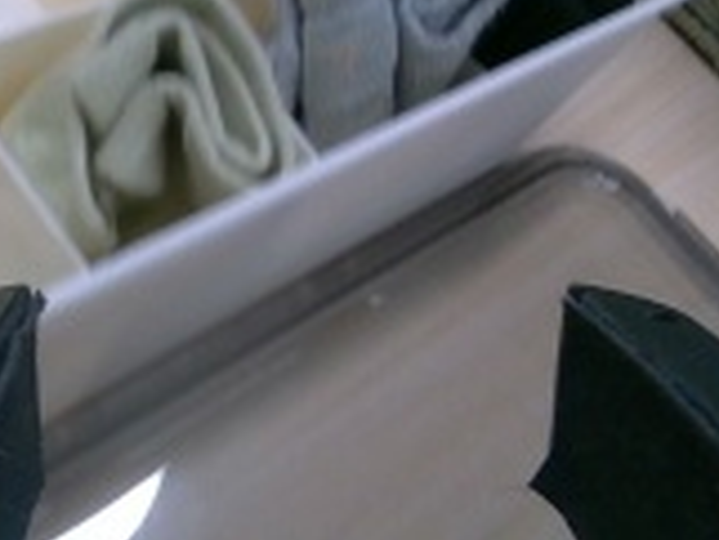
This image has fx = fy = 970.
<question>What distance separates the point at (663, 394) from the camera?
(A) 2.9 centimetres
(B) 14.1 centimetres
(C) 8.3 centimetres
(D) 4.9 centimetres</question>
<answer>(C)</answer>
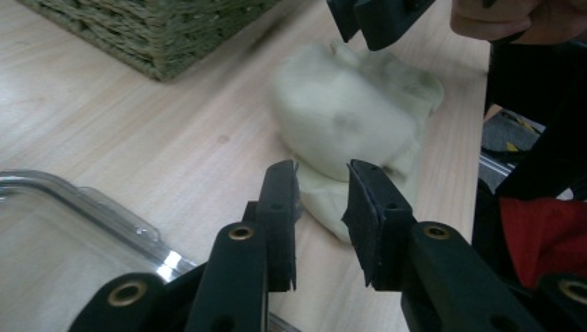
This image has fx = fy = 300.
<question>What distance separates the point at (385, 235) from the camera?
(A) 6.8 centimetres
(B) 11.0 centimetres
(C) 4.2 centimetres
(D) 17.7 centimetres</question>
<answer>(A)</answer>
